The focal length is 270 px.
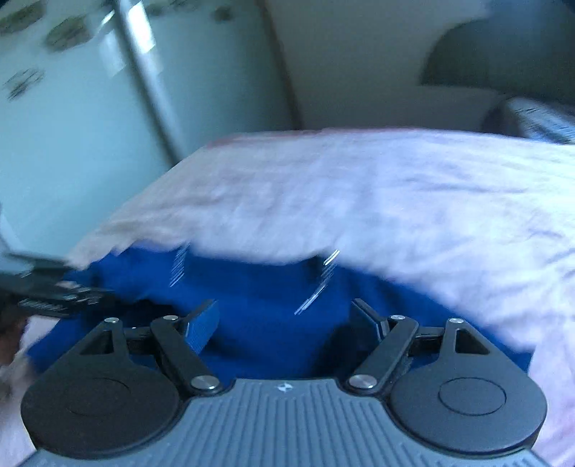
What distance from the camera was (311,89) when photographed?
1305 mm

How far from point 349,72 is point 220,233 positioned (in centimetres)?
121.0

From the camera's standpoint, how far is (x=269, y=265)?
0.26 m

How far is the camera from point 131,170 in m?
0.82

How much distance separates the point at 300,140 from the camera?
535mm

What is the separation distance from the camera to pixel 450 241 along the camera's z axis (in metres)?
0.22

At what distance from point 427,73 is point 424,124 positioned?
0.26 meters

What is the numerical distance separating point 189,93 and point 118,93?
0.30m

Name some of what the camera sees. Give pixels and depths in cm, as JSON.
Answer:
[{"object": "pink bedcover", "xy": [395, 201], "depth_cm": 28.9}]

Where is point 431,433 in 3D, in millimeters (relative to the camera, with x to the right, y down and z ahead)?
(29, 38, 37)

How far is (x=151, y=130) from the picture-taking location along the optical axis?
843mm

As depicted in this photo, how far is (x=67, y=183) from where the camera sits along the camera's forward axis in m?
0.63

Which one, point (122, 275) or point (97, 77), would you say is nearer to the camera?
point (122, 275)

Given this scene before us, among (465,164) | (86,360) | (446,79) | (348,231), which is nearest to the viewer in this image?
(86,360)

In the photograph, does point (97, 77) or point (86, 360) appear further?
point (97, 77)

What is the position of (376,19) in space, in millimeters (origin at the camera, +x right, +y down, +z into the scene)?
(412, -1003, 861)

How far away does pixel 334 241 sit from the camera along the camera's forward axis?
26.5 centimetres

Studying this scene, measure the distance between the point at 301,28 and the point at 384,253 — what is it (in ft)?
4.54
